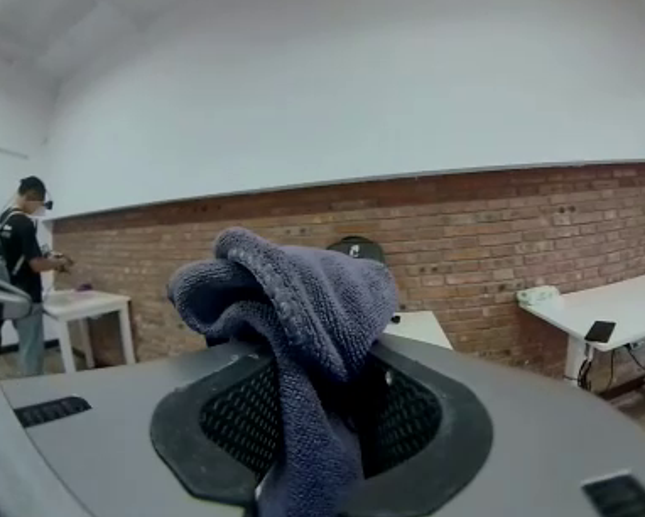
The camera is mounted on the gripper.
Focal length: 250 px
The depth gap between the spot at pixel (120, 178) and the farther spot at pixel (113, 353) is 0.33 m.
The depth gap between the spot at pixel (395, 345) and the farther spot at pixel (541, 364) is 0.98 m.
The depth gap between the spot at pixel (509, 183) and the farther spot at pixel (196, 122) is 0.21 m.
